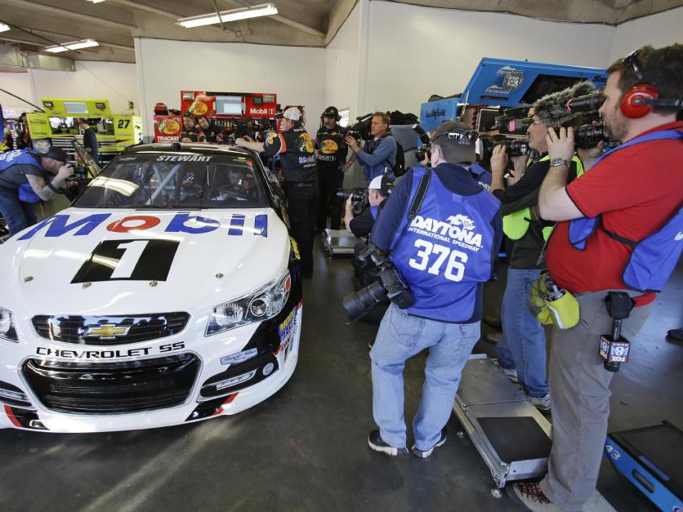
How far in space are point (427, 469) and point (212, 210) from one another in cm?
204

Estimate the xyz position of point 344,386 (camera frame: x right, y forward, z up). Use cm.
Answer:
(2, 237, -82)

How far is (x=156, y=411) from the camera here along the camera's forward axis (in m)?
1.71

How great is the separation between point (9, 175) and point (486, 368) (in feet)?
14.3

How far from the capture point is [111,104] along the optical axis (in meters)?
14.2

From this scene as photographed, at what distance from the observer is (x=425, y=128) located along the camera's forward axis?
5540 mm

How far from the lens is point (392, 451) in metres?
1.84

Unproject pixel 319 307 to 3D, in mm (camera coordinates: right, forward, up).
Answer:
(-200, 3443, -468)

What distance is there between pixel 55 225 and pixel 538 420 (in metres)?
2.97

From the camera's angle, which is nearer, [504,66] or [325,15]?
[504,66]

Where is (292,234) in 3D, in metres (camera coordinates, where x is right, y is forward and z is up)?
(-0.53, 4.00, 0.22)

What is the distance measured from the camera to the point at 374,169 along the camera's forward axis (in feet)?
14.6

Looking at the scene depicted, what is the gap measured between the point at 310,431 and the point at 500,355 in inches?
53.3

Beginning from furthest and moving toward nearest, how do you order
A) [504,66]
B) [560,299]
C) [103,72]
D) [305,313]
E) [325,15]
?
[103,72]
[325,15]
[504,66]
[305,313]
[560,299]

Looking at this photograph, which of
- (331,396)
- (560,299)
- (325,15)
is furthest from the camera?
(325,15)

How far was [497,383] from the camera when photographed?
89.5 inches

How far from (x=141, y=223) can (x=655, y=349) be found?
3.93 meters

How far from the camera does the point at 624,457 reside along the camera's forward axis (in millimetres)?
1716

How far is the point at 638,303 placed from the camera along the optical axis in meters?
1.38

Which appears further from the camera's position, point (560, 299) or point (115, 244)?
point (115, 244)

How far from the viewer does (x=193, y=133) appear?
7.23m

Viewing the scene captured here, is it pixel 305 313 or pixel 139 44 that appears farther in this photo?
pixel 139 44

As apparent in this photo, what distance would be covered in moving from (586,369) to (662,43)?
737cm
